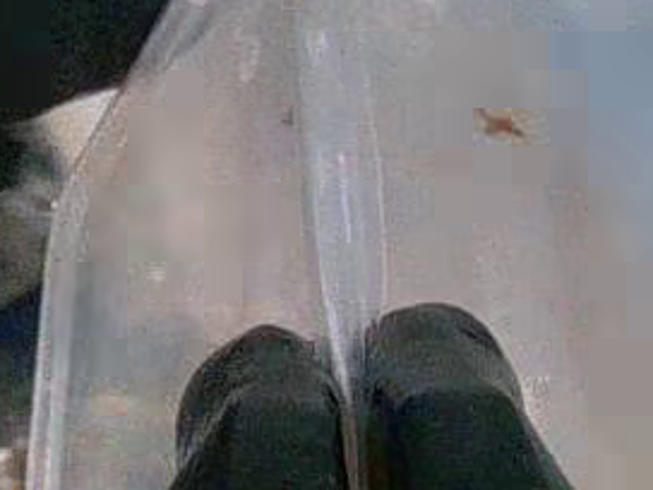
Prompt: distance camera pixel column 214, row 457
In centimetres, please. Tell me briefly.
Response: The range from the camera to pixel column 214, row 457 is 6.9 cm.

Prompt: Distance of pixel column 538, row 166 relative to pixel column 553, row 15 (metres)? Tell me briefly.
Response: The distance from pixel column 553, row 15 to pixel column 538, row 166 is 0.027 m.

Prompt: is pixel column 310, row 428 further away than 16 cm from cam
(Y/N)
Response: N

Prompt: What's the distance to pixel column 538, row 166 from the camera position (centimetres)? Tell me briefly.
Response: From the viewpoint of this photo, pixel column 538, row 166 is 16.4 cm away.

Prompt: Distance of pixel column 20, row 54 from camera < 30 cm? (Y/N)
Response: Y

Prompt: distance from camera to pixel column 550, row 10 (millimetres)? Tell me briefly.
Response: Pixel column 550, row 10 sits 148 mm from the camera.

